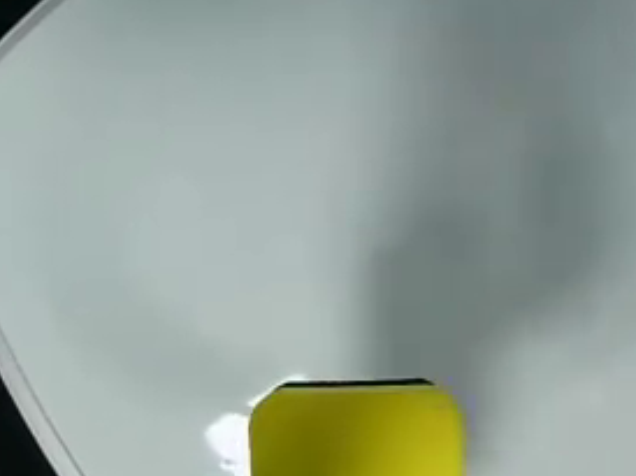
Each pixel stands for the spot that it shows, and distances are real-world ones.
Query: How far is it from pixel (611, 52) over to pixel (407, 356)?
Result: around 0.179 meters
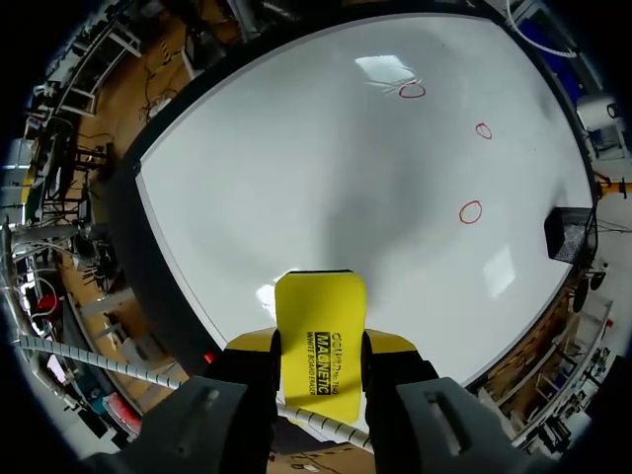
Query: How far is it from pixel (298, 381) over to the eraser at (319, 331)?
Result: around 0.033 meters
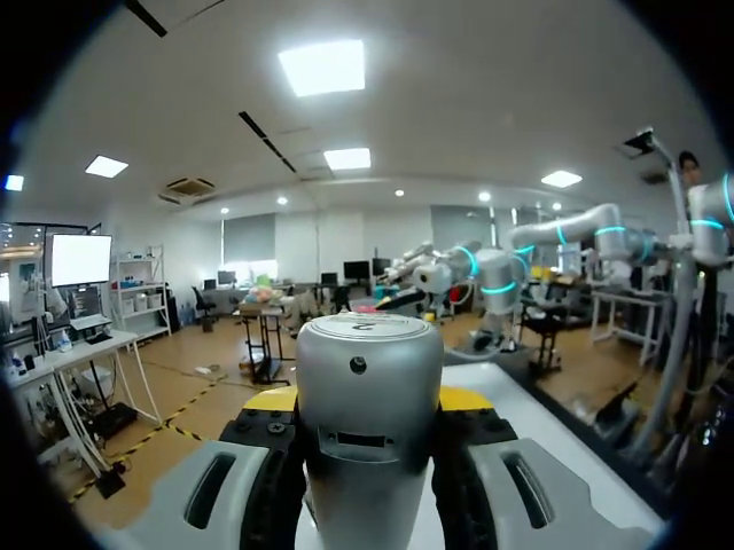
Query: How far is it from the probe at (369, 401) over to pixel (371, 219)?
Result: around 4.921 meters
